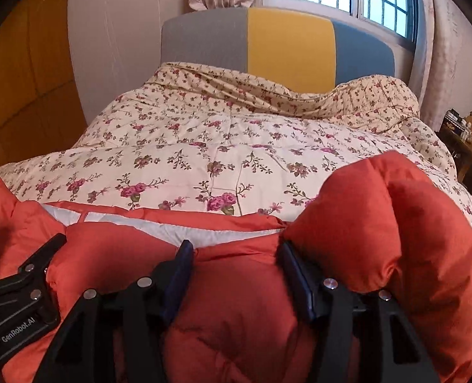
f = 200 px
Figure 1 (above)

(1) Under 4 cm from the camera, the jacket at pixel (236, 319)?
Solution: no
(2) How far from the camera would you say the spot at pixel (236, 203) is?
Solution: 19.1 cm
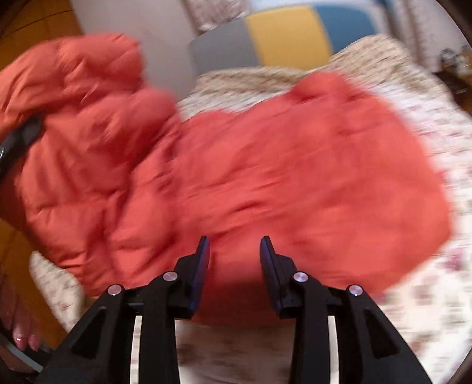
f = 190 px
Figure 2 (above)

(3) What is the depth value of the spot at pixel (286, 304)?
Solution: 6.3 cm
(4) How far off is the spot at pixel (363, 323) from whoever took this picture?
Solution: 4.4 cm
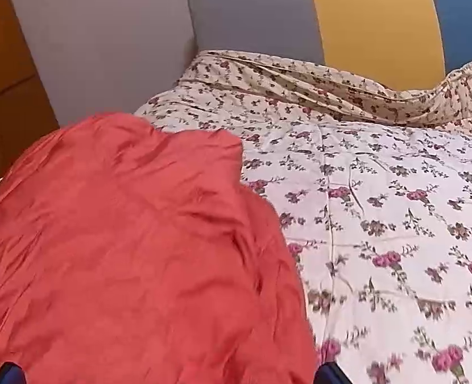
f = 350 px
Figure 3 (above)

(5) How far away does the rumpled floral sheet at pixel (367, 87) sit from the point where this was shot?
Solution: 88.6 cm
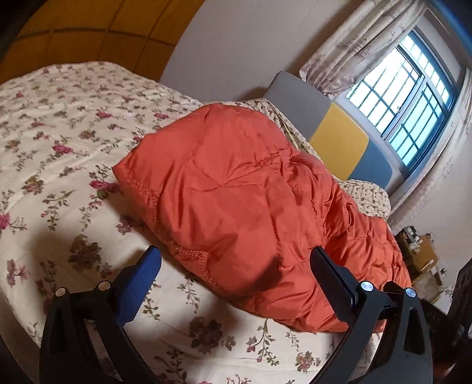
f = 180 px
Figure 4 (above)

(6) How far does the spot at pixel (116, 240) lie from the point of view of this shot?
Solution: 11.5 cm
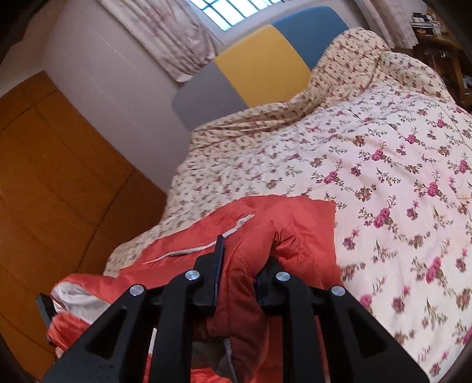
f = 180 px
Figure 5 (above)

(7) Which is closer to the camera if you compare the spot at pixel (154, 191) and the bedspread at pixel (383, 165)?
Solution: the bedspread at pixel (383, 165)
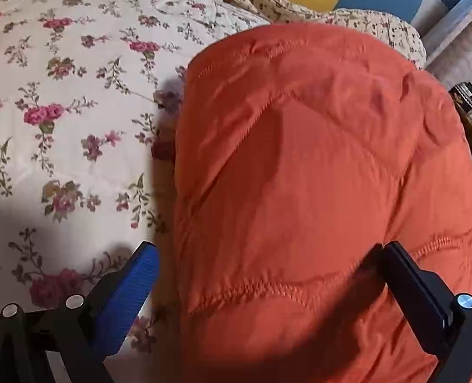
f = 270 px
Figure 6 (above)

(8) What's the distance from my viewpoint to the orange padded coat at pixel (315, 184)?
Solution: 10.5 cm
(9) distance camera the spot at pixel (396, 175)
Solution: 11.2 cm
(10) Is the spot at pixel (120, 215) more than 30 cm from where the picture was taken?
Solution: no
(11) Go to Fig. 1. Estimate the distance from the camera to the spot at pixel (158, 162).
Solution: 23.1 cm
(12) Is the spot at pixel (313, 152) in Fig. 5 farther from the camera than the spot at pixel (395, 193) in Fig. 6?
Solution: yes
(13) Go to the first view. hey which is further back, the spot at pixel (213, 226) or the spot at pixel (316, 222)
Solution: the spot at pixel (213, 226)
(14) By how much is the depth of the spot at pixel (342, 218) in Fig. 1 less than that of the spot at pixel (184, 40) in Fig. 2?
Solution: 92.3 cm
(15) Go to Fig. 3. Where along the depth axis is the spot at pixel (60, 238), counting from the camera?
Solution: 16.8 cm
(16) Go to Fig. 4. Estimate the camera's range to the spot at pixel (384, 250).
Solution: 18.6 cm
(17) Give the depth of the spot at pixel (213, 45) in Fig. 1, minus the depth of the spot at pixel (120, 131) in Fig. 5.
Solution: -76.5 cm
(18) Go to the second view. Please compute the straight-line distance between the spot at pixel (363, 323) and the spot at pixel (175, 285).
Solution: 7.8 cm
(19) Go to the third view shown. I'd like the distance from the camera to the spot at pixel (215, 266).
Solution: 17.7 cm
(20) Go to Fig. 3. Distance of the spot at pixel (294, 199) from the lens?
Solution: 38.6 cm
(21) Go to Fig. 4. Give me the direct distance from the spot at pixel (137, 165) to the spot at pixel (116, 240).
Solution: 6.1 cm
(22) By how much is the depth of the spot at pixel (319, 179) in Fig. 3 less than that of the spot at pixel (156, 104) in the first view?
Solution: 12.0 cm
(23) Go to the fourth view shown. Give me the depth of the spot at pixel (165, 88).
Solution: 42.9 cm
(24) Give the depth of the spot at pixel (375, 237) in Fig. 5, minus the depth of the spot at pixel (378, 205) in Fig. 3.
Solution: -18.7 cm
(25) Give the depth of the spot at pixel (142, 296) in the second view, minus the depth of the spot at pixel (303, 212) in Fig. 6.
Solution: -3.6 cm
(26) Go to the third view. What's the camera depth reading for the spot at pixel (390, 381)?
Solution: 19.1 cm
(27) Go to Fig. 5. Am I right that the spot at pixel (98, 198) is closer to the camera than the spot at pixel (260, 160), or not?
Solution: no
